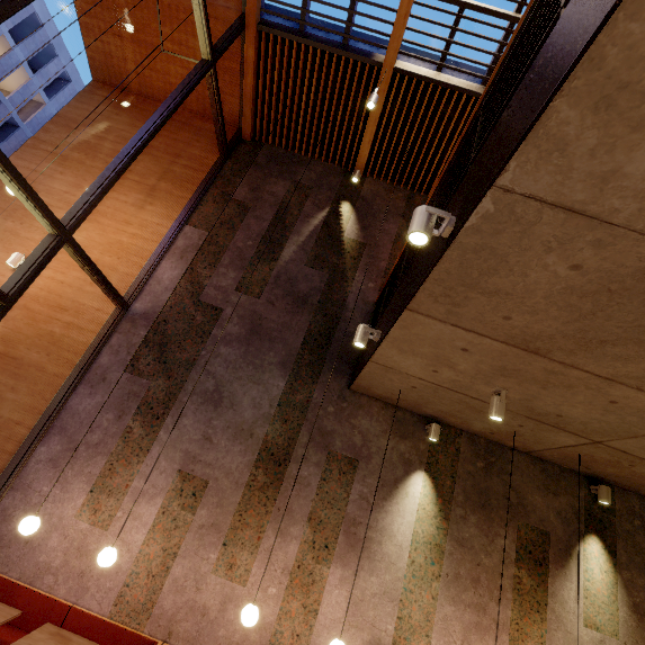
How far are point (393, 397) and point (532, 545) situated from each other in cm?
288

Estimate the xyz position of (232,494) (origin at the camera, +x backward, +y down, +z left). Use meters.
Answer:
(-5.21, 2.47, 1.30)

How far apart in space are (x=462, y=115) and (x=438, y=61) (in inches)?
41.6

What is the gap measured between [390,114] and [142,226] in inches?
214

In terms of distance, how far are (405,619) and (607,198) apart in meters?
5.47

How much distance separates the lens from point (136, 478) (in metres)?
5.16

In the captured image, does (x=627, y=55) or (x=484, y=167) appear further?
(x=484, y=167)

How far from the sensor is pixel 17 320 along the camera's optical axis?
5.91 metres

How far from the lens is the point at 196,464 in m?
5.33

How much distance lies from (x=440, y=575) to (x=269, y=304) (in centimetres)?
485

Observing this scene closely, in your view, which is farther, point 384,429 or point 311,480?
point 384,429

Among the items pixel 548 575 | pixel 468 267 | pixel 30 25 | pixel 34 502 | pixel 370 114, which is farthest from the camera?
pixel 30 25

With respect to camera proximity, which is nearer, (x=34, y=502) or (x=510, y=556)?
(x=34, y=502)

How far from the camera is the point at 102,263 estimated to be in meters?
6.49

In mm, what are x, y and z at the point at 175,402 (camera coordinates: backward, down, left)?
(-5647, 1248, 2312)

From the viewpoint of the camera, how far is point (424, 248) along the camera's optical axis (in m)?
3.28

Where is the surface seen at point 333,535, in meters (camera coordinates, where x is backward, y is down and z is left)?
(-5.15, 3.00, -0.16)

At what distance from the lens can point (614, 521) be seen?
563 centimetres

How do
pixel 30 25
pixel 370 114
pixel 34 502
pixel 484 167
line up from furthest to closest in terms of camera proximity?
pixel 30 25, pixel 370 114, pixel 34 502, pixel 484 167

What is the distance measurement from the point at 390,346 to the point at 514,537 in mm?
3779

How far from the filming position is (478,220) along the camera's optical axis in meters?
2.18

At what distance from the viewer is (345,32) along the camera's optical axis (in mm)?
6519

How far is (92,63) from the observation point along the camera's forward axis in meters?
8.18
